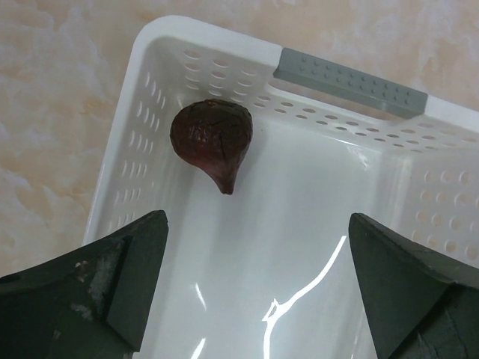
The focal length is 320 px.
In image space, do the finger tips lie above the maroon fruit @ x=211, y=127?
no
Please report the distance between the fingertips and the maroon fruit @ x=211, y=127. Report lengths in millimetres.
roughly 64 millimetres
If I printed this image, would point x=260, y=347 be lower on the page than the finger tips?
yes
